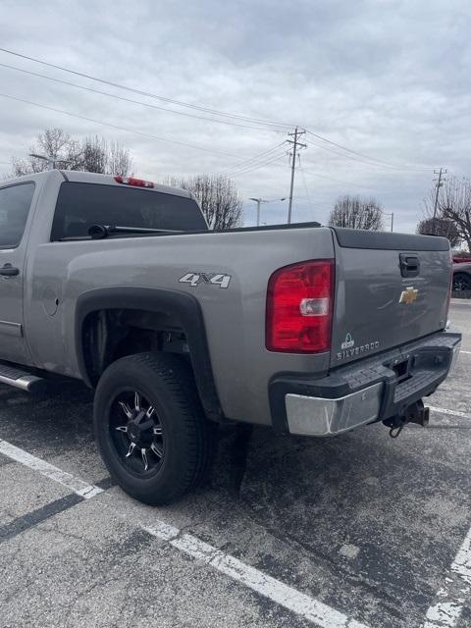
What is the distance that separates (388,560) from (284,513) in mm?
634

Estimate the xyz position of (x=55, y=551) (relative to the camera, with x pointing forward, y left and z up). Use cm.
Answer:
(247, 89, -118)

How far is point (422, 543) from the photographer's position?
2.63 meters

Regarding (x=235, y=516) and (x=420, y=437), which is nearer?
(x=235, y=516)

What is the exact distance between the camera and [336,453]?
368 centimetres

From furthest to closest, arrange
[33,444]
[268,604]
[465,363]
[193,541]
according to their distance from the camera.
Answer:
[465,363]
[33,444]
[193,541]
[268,604]

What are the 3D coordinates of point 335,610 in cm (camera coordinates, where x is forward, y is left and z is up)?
(212, -42, -126)

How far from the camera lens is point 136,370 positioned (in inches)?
110

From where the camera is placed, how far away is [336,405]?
222 cm

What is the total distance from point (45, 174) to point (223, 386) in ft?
7.52

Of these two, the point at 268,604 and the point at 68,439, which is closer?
the point at 268,604

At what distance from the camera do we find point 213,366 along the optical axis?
2.51 meters

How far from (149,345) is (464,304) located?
1505 cm

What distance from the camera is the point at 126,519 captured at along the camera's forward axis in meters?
2.78

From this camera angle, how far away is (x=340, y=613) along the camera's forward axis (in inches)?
82.8

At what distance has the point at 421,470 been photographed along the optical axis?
136 inches

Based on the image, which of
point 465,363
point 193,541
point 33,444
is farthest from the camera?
point 465,363

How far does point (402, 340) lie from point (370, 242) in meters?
0.79

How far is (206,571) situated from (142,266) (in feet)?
5.16

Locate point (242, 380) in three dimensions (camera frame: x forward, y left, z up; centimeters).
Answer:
(242, -4, -32)

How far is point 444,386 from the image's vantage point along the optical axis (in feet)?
18.4

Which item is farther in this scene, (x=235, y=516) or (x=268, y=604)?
(x=235, y=516)

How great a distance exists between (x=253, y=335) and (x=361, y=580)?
1.25 meters
